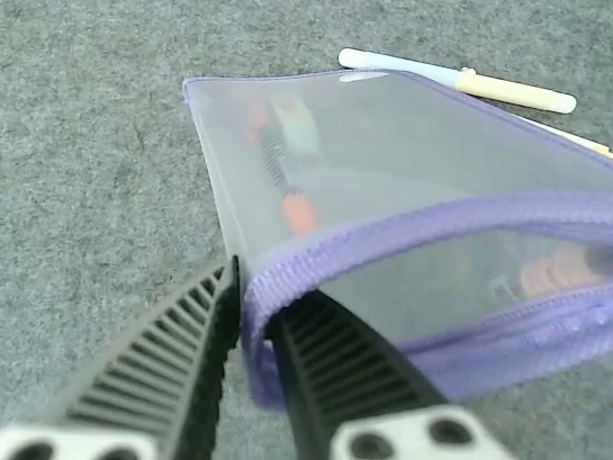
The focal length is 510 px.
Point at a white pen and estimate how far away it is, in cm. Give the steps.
Location: (466, 80)
Endpoints: (339, 53), (575, 105)
Span in the image = sqrt((575 - 339)^2 + (105 - 53)^2) = 242 px
Actual span: about 14.2 cm
Distance = focal length * actual span / span in the image = 510 * 14.2 / 242 = 29.9 cm
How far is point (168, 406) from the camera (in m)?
0.082
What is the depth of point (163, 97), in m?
0.298
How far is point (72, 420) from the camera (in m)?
0.078
